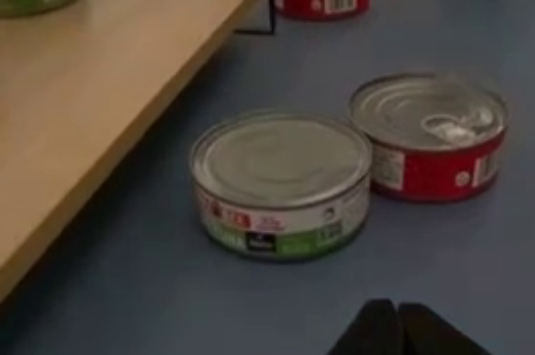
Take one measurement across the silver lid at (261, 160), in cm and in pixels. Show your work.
True span ≈ 8.3 cm
Edge pixels: (190, 160), (370, 160)
Span in pixels = 370 - 190 = 180 px
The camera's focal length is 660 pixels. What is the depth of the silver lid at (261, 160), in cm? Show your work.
Depth = focal length · true span / span in pixels = 660 · 8.3 / 180 = 30.4 cm
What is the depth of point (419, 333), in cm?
9.1
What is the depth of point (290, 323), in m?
0.27
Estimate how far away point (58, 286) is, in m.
0.28
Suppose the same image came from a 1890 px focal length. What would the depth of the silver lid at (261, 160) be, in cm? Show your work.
Depth = focal length · true span / span in pixels = 1890 · 8.3 / 180 = 87.2 cm
